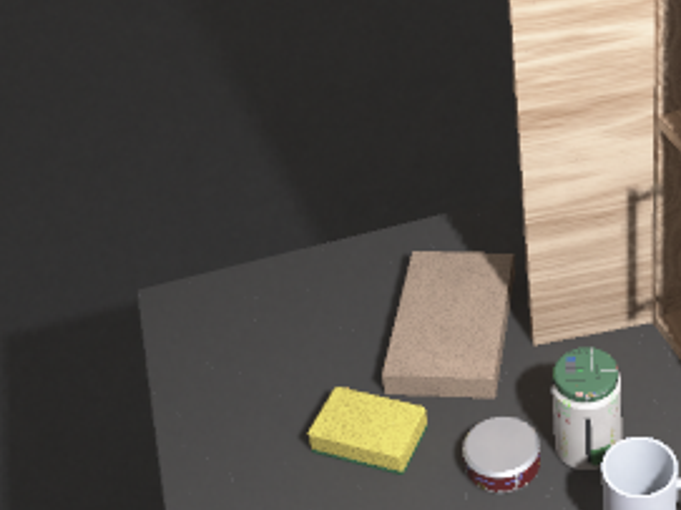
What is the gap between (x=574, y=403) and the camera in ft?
4.613

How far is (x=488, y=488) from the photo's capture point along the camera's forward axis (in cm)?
147.0

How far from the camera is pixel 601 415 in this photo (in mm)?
1411

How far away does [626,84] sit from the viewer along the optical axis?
1373 millimetres
